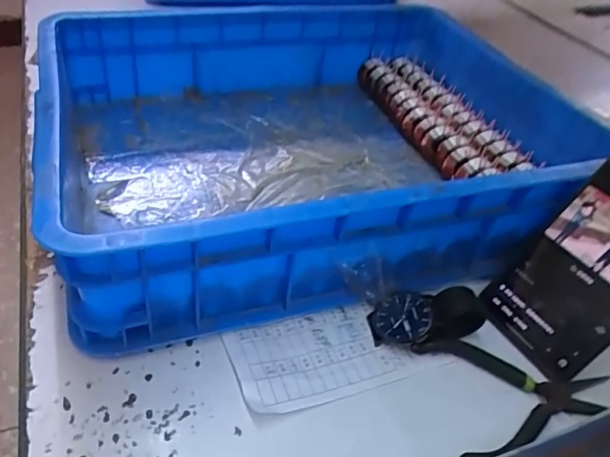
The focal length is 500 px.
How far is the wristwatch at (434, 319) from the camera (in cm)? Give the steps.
Opposite edges: (368, 322), (484, 311)
Physical size ≈ 7.9 cm
Size in pixels = √((484 − 368)² + (322 − 311)²) = 117 px
Distance from the camera = focal length × physical size / size in pixels = 500 × 7.9 / 117 = 33.8 cm
